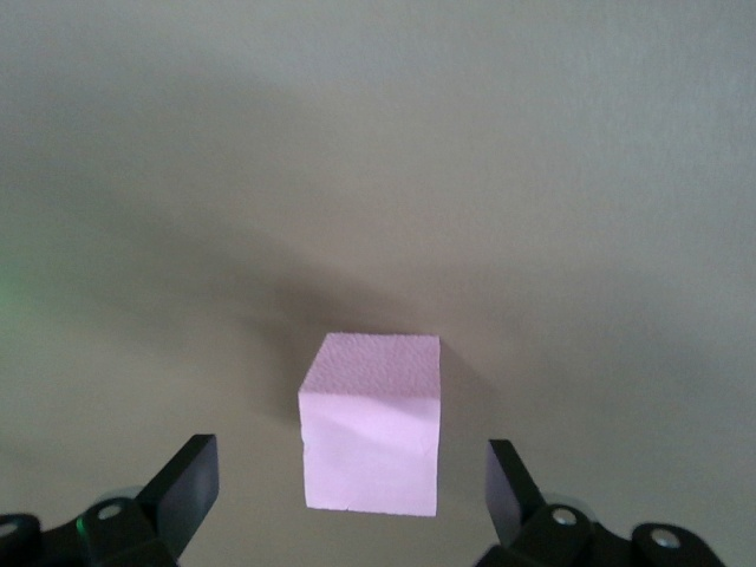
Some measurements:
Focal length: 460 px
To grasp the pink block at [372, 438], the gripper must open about 6 cm.
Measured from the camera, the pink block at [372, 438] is 19 cm away.
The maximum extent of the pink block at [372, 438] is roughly 8 cm.
